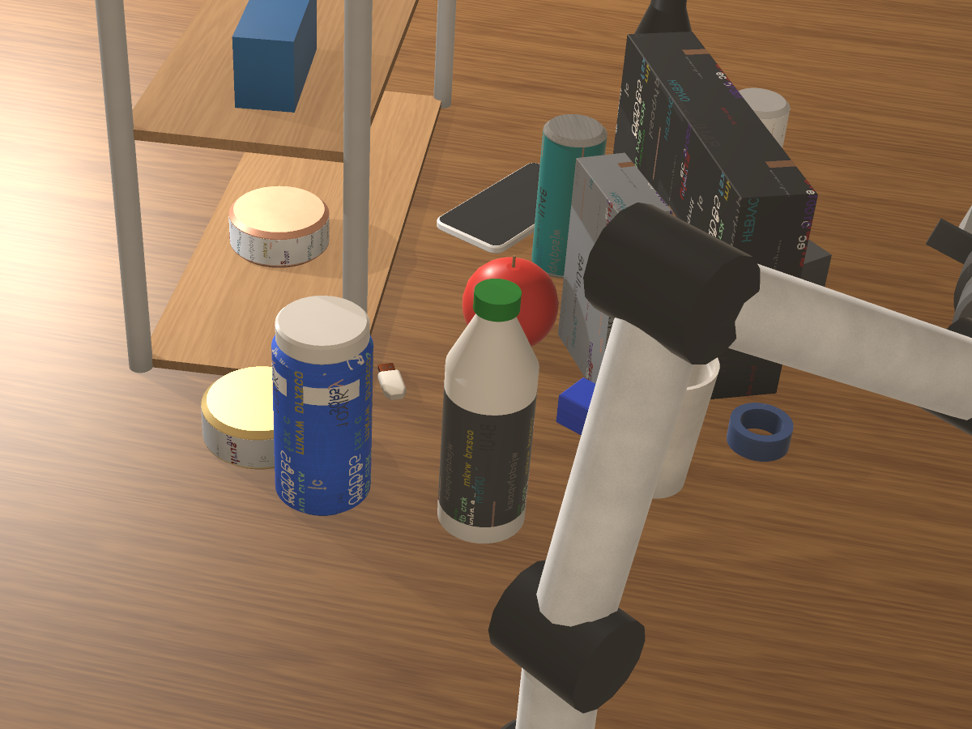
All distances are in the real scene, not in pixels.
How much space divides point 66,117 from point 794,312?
99.1cm

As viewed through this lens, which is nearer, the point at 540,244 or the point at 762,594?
the point at 762,594

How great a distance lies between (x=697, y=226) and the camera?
1206 millimetres

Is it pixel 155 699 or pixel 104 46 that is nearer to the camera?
pixel 155 699

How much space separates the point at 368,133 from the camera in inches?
42.11

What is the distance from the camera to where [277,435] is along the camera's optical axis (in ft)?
3.472

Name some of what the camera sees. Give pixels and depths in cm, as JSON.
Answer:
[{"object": "block", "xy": [274, 53], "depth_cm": 110.1}, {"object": "phone", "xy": [496, 212], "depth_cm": 141.7}]

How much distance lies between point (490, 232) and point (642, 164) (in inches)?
6.07

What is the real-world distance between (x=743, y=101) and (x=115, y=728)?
2.218ft

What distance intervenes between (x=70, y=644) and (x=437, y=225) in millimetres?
563

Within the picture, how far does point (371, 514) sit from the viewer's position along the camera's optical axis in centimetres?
109.0

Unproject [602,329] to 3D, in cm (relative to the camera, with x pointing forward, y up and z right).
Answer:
(118.3, 2.7, 8.8)

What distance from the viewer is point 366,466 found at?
3.540ft

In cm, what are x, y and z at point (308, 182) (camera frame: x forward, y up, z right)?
(144.1, 16.7, -16.3)

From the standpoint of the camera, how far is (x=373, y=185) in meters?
1.444

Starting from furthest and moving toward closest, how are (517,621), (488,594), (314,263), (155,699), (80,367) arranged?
(314,263) → (80,367) → (488,594) → (155,699) → (517,621)

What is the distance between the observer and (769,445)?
115.4 cm

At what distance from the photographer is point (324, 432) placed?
103.5 cm
